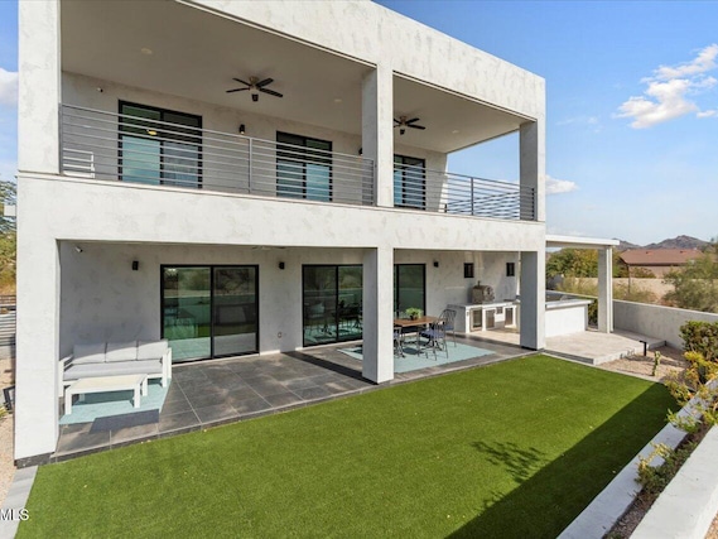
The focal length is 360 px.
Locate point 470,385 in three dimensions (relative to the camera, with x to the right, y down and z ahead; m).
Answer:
(2.48, 2.62, 8.14)

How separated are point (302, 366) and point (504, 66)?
33.1 feet

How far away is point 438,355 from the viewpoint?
10.4 meters

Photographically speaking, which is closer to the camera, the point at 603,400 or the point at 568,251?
the point at 603,400

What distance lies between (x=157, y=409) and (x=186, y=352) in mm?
3101

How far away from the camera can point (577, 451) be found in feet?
17.4

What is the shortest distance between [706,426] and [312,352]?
8279 mm

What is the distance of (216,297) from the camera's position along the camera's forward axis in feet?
31.5

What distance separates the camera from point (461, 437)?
5707mm

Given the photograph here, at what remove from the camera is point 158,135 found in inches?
349

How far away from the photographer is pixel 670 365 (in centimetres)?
1032

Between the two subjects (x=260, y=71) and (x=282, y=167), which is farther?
(x=282, y=167)

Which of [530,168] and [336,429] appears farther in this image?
[530,168]

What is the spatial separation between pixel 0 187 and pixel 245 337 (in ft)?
112

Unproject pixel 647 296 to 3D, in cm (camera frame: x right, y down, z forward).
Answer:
(1622, 151, 2080)

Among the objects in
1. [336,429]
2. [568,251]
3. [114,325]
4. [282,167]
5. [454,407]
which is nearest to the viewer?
[336,429]

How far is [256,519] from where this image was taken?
149 inches

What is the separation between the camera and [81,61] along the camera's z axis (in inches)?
289

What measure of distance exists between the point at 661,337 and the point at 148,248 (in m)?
16.8

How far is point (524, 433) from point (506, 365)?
408 cm

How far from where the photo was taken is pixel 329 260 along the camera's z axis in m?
11.5

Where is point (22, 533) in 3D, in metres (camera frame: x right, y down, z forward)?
(-3.43, 2.68, 3.46)

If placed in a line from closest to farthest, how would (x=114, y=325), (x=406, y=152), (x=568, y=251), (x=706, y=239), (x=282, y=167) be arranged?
(x=114, y=325) → (x=282, y=167) → (x=406, y=152) → (x=706, y=239) → (x=568, y=251)
